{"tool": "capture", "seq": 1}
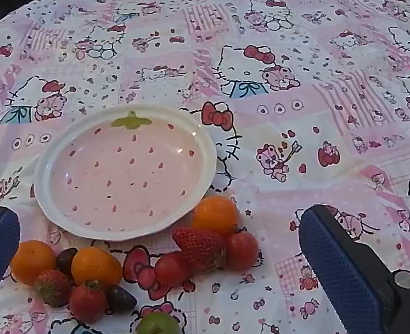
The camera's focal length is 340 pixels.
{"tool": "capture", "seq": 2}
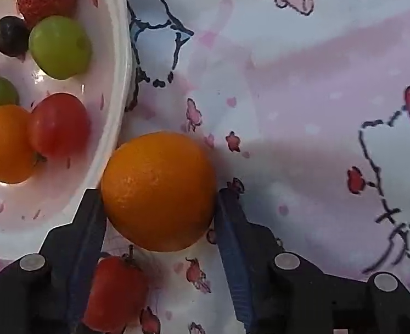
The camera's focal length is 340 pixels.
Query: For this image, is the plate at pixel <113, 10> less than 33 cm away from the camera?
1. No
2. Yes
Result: 2
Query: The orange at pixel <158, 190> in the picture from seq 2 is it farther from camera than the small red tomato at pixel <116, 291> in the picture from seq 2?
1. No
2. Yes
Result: 1
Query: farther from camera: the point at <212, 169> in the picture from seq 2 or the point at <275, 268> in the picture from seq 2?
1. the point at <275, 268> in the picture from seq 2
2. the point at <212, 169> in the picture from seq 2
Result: 2
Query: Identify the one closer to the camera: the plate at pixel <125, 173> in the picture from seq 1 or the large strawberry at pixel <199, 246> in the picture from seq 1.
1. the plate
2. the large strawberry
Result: 2
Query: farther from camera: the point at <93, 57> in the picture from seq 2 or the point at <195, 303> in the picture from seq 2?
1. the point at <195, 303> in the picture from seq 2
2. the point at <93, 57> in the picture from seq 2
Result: 2
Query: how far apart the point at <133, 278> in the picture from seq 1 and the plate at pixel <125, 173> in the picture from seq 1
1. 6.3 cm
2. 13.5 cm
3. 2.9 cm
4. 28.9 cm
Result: 2
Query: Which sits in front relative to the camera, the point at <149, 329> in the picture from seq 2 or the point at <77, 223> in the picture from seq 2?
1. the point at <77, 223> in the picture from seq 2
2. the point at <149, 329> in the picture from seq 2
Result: 1
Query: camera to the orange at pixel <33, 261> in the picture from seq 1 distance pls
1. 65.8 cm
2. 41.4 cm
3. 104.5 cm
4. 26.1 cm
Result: 4
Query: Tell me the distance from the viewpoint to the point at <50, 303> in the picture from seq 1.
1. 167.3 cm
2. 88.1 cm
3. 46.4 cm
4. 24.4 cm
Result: 4
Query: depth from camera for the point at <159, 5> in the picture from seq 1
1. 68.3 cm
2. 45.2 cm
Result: 1
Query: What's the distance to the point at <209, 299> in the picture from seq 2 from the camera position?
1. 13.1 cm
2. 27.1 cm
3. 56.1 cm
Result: 1
